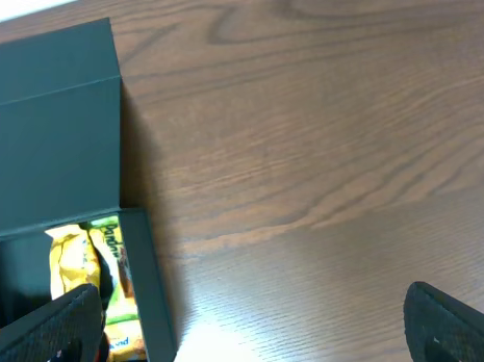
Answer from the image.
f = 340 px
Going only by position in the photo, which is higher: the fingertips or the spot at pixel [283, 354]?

The fingertips

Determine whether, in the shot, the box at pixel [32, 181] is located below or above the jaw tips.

Above

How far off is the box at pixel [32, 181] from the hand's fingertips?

~34.8cm

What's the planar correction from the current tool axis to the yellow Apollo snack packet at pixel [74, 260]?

Left 19.3cm, down 15.8cm

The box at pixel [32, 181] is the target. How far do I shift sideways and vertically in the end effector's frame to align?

Left 22.9cm, down 7.2cm

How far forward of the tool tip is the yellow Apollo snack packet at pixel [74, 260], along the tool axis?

~22.9cm

